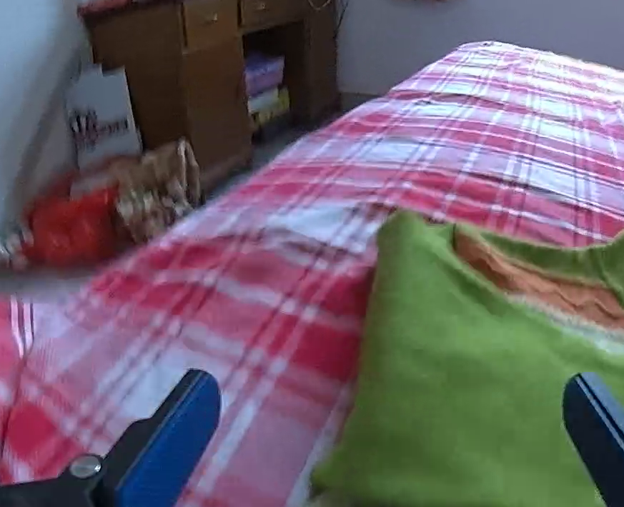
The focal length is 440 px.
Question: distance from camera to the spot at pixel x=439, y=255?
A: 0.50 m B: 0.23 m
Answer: B

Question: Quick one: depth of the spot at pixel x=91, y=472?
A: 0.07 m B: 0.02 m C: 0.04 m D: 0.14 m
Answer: A

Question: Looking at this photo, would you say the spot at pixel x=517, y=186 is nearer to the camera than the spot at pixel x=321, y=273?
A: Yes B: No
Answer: B

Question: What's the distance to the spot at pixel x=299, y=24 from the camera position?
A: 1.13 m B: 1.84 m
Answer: B

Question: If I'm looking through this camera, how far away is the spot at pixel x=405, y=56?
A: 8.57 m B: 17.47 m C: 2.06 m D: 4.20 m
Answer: C

